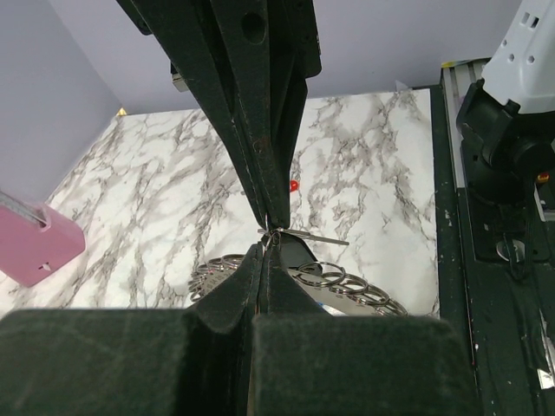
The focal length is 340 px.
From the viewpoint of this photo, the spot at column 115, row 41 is 71.5 centimeters away.
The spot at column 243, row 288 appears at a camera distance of 9.5 centimeters.
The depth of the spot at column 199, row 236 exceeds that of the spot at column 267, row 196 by 36.4 centimeters.
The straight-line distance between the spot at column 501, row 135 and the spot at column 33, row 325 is 37.1 centimeters.
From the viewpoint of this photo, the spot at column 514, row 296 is 34.5 centimeters away.
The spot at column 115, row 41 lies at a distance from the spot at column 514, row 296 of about 83.0 centimeters.
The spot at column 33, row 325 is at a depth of 3.3 centimeters.
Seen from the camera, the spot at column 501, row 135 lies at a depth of 31.2 centimeters.
